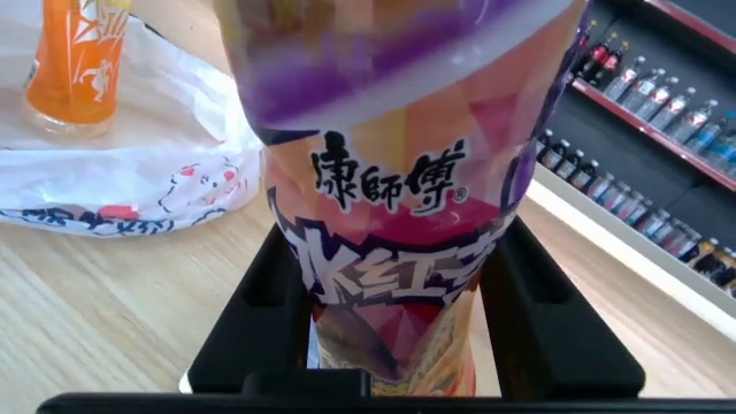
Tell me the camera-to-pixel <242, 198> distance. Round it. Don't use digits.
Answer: thirty-four centimetres
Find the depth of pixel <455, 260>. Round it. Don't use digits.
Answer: eight centimetres
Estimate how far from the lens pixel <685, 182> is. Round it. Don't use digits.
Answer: one hundred sixty-four centimetres
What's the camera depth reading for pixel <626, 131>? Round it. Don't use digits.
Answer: one hundred sixty-seven centimetres
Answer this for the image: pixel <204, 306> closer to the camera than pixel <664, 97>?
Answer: yes
